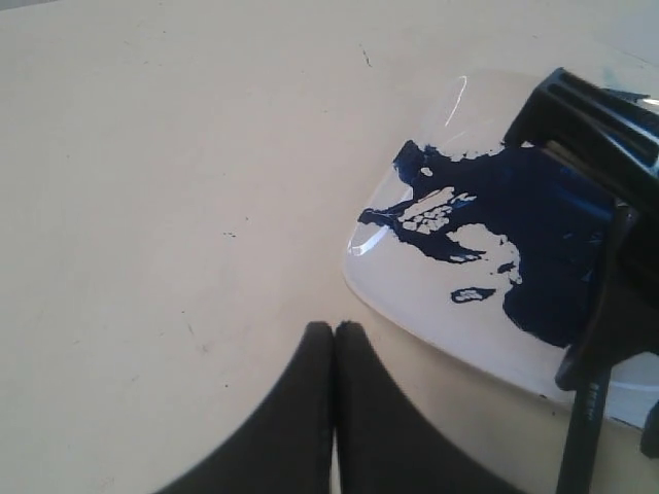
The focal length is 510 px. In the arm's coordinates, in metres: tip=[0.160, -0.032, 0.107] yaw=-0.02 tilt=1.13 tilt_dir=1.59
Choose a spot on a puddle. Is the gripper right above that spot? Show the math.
Puddle: pixel (546, 237)
Spot straight below the gripper: below the picture
Offset right in the picture ≈ 0.113 m
Offset up in the picture ≈ 0.138 m
Picture right, in the arm's axes = (cos(yaw), sin(yaw)) = (cos(-0.02), sin(-0.02)) = (1.000, -0.020)
Picture up, in the arm's axes = (-sin(yaw), cos(yaw)) = (0.020, 1.000)
Move = offset right × picture right + offset up × picture up = 0.113 × (1.000, -0.020) + 0.138 × (0.020, 1.000) = (0.116, 0.136) m
New position = tip + move = (0.160, -0.032) + (0.116, 0.136) = (0.276, 0.104) m
Distance to move = √(0.116² + 0.136²) = 0.179 m
Lined up (within 0.02 m)? 0.179 ≥ 0.02, so no
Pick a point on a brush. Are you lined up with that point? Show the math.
Brush: pixel (581, 431)
Spot straight below the gripper: below the picture
Offset right in the picture ≈ 0.097 m
Offset up in the picture ≈ 0.029 m
Picture right, in the arm's axes = (cos(yaw), sin(yaw)) = (cos(-0.02), sin(-0.02)) = (1.000, -0.020)
Picture up, in the arm's axes = (-sin(yaw), cos(yaw)) = (0.020, 1.000)
Move = offset right × picture right + offset up × picture up = 0.097 × (1.000, -0.020) + 0.029 × (0.020, 1.000) = (0.098, 0.027) m
New position = tip + move = (0.160, -0.032) + (0.098, 0.027) = (0.258, -0.005) m
Distance to move = √(0.098² + 0.027²) = 0.102 m
Lined up (within 0.02 m)? 0.102 ≥ 0.02, so no
